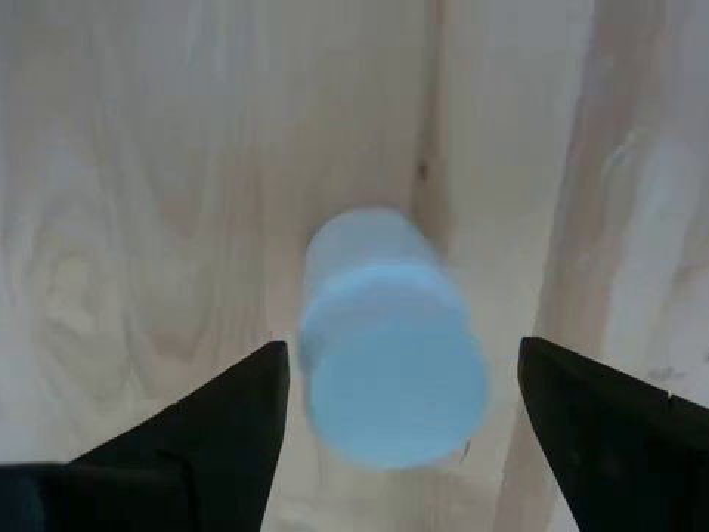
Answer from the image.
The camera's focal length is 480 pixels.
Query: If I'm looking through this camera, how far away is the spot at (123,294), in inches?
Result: 6.1 in.
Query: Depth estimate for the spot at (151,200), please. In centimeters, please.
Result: Around 14.3 cm.
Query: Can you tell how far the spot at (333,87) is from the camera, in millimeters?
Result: Estimated at 134 mm.
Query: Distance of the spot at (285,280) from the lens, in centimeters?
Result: 15.6 cm or so.
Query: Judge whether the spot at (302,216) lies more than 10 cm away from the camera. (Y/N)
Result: Y
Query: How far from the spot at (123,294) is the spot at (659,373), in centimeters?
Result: Best guess: 19.5 cm.
